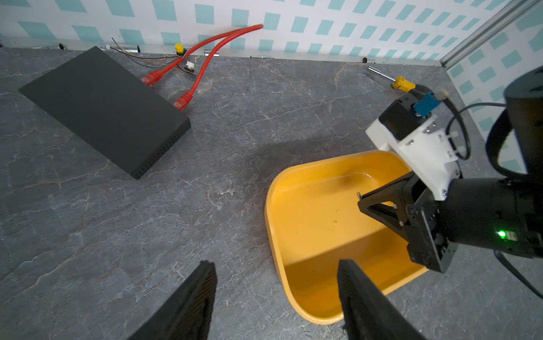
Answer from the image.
Q1. Determine the axial distance between the fingertips and the black box seen at (93, 96). In cm, please.
A1. 18.8cm in the pointing direction.

Q2. Need the vertical delta between the gripper's pointing axis and the black box seen at (93, 96) in tool coordinates. In cm, please.
A2. Moving 5.2cm up aligns it.

Q3. From the wrist camera, does the black box seen at (93, 96) show up left or right of the gripper?
A3. Left for the black box seen at (93, 96).

